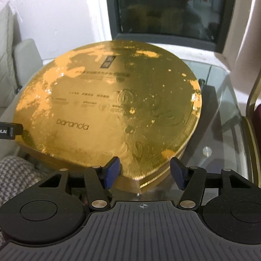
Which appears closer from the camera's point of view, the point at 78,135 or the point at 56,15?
the point at 78,135

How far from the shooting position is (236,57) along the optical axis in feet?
1.249

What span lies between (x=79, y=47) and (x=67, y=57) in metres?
0.051

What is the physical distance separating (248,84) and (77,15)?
682mm

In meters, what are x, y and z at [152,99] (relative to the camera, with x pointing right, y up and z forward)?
(0.033, 0.046, 0.218)

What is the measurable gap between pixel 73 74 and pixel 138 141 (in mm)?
197

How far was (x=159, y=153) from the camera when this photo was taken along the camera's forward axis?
0.567 feet

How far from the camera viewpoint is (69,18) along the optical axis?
0.411 m

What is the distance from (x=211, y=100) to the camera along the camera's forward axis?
1.254 feet

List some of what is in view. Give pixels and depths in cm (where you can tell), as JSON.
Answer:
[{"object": "dark window", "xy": [172, 20]}, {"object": "gold box", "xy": [110, 104], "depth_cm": 21.9}, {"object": "table", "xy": [222, 112], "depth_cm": 35.5}]

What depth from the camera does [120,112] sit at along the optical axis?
209mm

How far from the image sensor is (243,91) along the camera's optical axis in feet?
1.467

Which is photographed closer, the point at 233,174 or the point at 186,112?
the point at 233,174

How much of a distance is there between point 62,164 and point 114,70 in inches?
7.31

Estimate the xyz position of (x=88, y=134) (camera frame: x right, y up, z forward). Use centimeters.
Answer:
(-5.6, -0.5, 19.5)

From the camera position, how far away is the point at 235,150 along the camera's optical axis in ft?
0.945

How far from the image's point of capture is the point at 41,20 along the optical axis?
1.379ft

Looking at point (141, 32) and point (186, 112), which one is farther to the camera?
point (141, 32)
